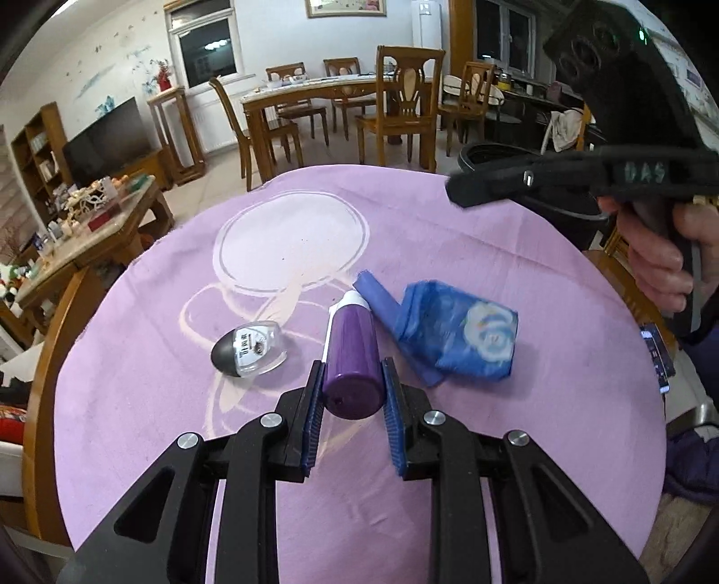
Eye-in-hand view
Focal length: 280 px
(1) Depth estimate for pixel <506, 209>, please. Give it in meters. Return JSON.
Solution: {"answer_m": 0.260}
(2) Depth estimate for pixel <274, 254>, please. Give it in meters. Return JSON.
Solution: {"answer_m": 0.236}
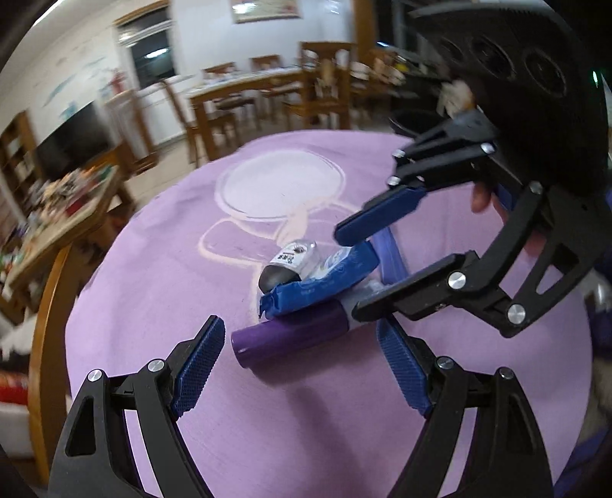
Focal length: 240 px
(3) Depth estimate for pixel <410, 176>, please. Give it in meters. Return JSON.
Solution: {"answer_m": 0.114}
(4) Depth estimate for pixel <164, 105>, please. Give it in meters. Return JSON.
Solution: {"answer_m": 2.392}
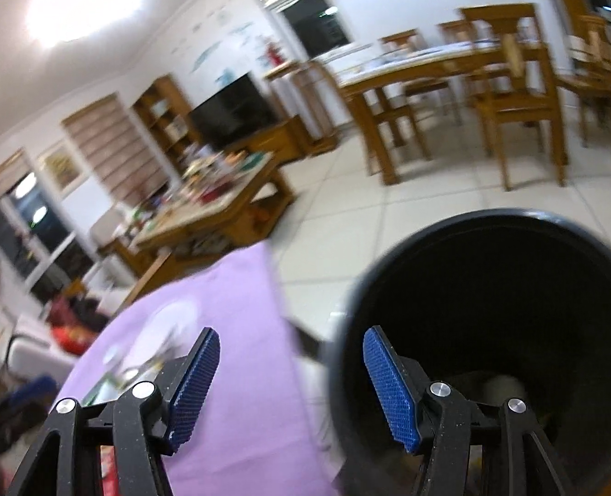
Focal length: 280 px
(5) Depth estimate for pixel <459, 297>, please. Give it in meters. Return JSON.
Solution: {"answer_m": 0.272}
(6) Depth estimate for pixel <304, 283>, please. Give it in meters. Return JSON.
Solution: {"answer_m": 1.560}
